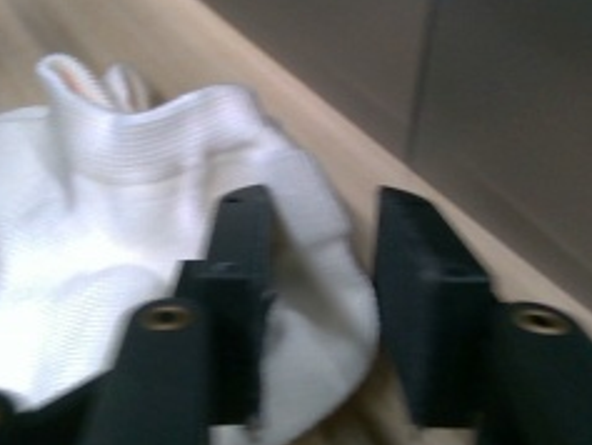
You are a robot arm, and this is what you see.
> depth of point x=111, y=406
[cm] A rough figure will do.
It's 5 centimeters away.
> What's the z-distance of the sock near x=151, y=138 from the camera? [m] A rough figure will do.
0.09 meters, roughly.
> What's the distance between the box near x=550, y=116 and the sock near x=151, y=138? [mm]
The distance is about 62 millimeters.
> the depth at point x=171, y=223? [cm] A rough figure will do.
Close to 9 centimeters.
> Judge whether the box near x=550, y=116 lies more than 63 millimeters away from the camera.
yes
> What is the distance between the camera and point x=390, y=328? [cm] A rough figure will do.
8 centimeters from the camera.
